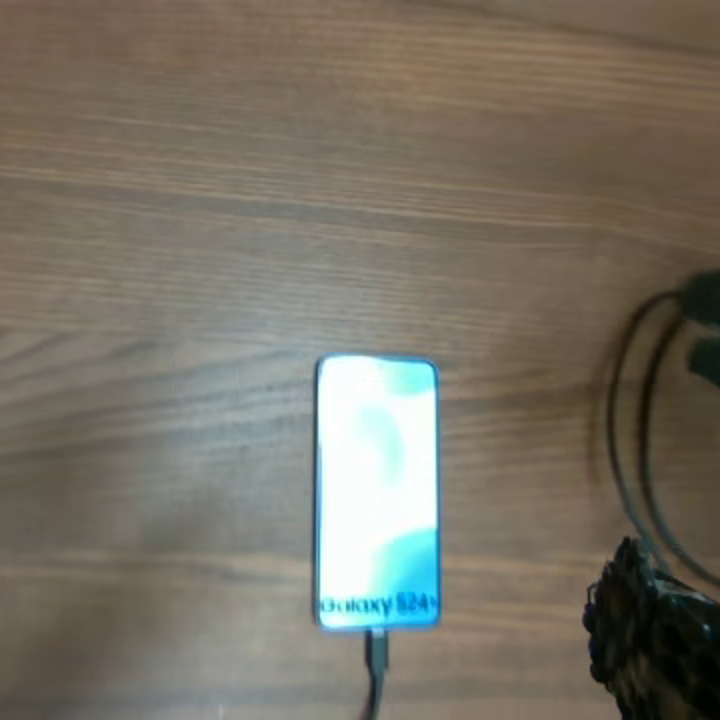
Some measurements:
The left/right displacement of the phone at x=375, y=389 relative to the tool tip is five centimetres to the right.
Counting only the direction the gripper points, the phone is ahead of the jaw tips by twenty-seven centimetres.
